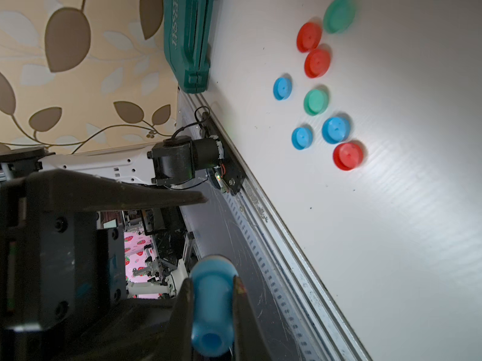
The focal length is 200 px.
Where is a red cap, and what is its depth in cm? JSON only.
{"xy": [317, 63], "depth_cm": 20.6}
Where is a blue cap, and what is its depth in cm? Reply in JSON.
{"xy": [337, 127], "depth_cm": 20.1}
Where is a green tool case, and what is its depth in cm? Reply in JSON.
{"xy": [186, 14], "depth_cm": 36.9}
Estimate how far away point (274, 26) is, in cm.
24.5
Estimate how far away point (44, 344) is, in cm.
9.9
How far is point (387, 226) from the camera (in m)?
0.181
